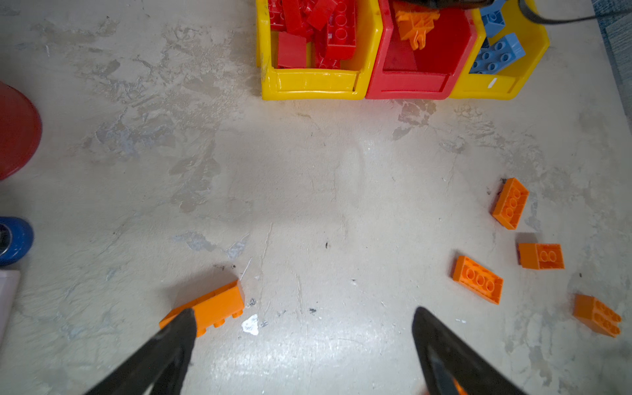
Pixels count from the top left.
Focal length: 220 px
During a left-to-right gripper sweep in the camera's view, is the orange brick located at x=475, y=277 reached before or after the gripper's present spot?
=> after
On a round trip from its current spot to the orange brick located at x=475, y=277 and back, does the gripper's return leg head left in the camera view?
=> yes
